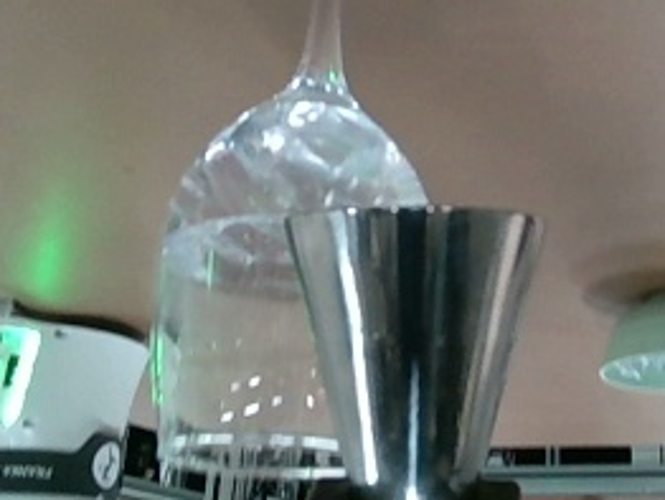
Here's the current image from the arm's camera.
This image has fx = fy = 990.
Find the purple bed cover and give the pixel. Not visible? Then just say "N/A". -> N/A
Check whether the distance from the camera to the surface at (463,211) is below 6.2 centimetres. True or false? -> False
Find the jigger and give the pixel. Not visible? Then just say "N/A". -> (414,346)
